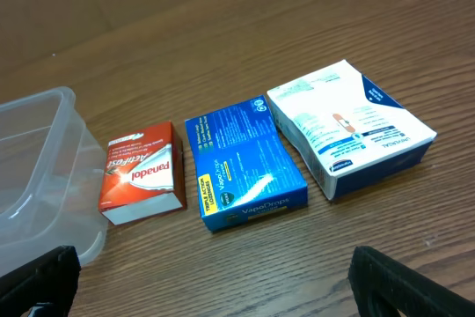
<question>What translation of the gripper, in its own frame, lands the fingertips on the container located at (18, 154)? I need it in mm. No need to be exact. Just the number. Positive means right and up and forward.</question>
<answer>-211, -54, 209</answer>
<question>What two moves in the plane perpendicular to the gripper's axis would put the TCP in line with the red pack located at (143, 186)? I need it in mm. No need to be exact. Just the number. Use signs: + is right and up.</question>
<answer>-58, -54</answer>
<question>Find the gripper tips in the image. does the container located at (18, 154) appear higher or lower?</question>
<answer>Higher</answer>
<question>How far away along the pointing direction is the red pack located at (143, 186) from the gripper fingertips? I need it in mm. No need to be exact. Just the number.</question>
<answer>142</answer>
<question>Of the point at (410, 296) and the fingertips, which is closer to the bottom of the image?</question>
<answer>The point at (410, 296)</answer>
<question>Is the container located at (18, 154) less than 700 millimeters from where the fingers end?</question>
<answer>Yes</answer>
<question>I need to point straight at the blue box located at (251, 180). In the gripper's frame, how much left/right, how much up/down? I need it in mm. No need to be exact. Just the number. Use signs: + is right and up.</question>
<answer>30, -36</answer>
